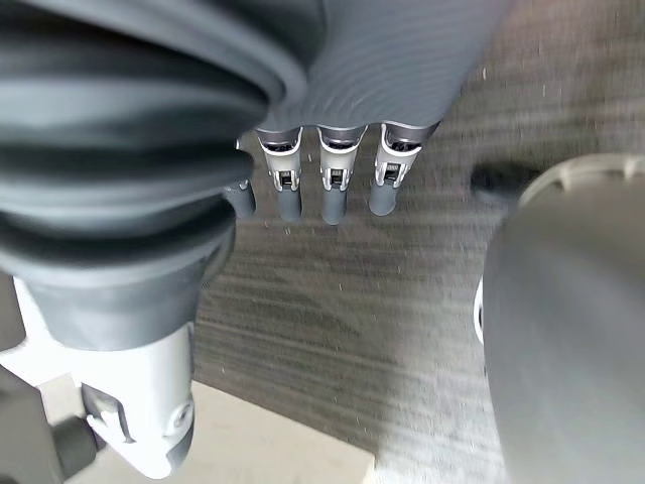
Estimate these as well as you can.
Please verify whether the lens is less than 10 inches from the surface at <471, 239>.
Nope
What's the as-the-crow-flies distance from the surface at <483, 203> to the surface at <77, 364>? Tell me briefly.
roughly 25.5 inches
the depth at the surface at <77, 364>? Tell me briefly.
Looks like 2.6 inches.
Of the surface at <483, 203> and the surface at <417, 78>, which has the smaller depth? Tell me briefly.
The surface at <417, 78> is closest.
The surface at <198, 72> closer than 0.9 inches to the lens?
Nope
